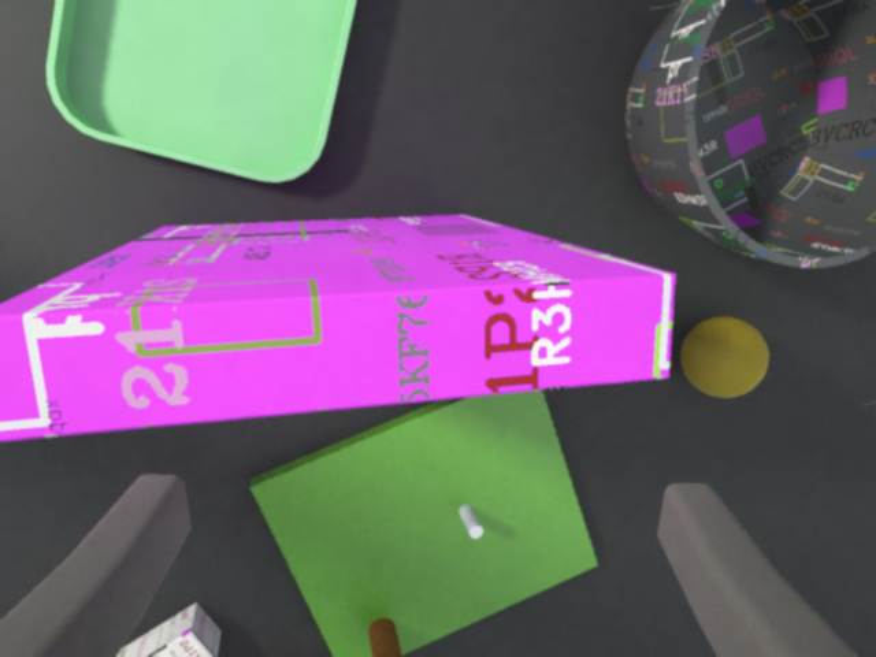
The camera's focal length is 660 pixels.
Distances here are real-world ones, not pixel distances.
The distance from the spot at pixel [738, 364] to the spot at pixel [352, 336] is 10 in.
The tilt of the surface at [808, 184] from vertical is 19 degrees.
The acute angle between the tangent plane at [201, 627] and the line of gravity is 0 degrees.
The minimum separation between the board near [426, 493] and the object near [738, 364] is 3 in.
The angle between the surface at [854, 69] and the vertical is 16 degrees.
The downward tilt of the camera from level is 72 degrees.
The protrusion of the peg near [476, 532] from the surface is 1 in.
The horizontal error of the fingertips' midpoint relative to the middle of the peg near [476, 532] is 5 in.
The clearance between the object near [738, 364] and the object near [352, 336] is 5 in.
